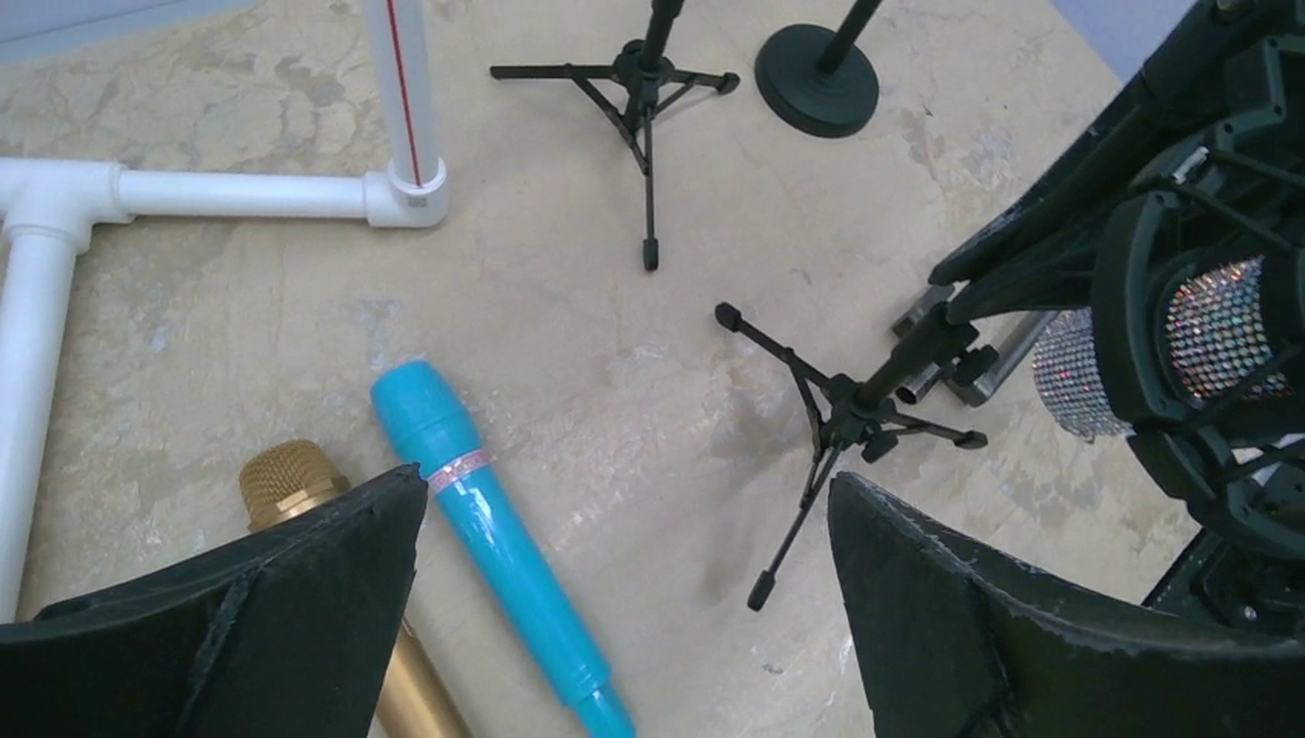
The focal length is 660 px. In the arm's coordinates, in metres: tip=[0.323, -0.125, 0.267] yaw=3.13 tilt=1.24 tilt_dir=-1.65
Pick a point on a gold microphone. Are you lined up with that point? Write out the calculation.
Gold microphone: pixel (291, 480)
Spot straight below the gripper: (553, 578)
Offset right in the image ≈ -0.130 m
Offset up in the image ≈ 0.039 m
Image right, in the arm's axes = (cos(yaw), sin(yaw)) = (cos(3.13), sin(3.13)) = (-1.000, 0.012)
Image up, in the arm's axes = (-sin(yaw), cos(yaw)) = (-0.012, -1.000)
Move = offset right × image right + offset up × image up = -0.130 × (-1.000, 0.012) + 0.039 × (-0.012, -1.000) = (0.130, -0.041) m
Target = tip + move = (0.323, -0.125) + (0.130, -0.041) = (0.453, -0.166) m
Length of the move = √(0.130² + (-0.041)²) = 0.136 m
Lined up (within 0.02 m)? 0.136 ≥ 0.02, so no
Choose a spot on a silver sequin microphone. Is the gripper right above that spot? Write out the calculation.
Silver sequin microphone: pixel (1216, 346)
Spot straight below the gripper: (553, 578)
Offset right in the image ≈ 0.120 m
Offset up in the image ≈ 0.025 m
Image right, in the arm's axes = (cos(yaw), sin(yaw)) = (cos(3.13), sin(3.13)) = (-1.000, 0.012)
Image up, in the arm's axes = (-sin(yaw), cos(yaw)) = (-0.012, -1.000)
Move = offset right × image right + offset up × image up = 0.120 × (-1.000, 0.012) + 0.025 × (-0.012, -1.000) = (-0.120, -0.024) m
Target = tip + move = (0.323, -0.125) + (-0.120, -0.024) = (0.203, -0.149) m
Length of the move = √((-0.120)² + (-0.024)²) = 0.122 m
Lined up (within 0.02 m)? 0.122 ≥ 0.02, so no
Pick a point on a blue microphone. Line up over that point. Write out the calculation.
Blue microphone: pixel (423, 415)
Spot straight below the gripper: (553, 578)
Offset right in the image ≈ -0.074 m
Offset up in the image ≈ 0.078 m
Image right, in the arm's axes = (cos(yaw), sin(yaw)) = (cos(3.13), sin(3.13)) = (-1.000, 0.012)
Image up, in the arm's axes = (-sin(yaw), cos(yaw)) = (-0.012, -1.000)
Move = offset right × image right + offset up × image up = -0.074 × (-1.000, 0.012) + 0.078 × (-0.012, -1.000) = (0.073, -0.079) m
Target = tip + move = (0.323, -0.125) + (0.073, -0.079) = (0.396, -0.204) m
Length of the move = √(0.073² + (-0.079)²) = 0.108 m
Lined up before moving (within 0.02 m)? 0.108 ≥ 0.02, so no
